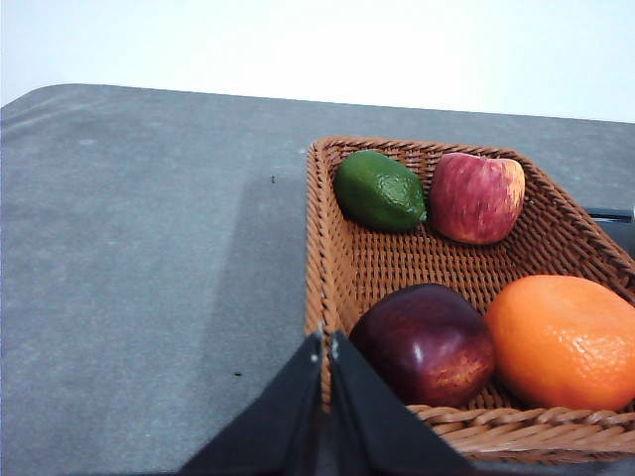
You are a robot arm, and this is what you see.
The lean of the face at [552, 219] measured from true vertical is 24°.
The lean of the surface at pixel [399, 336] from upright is 55°.
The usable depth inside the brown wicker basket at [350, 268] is 6 centimetres.
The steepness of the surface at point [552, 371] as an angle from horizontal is 68°.
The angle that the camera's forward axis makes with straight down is 57°.
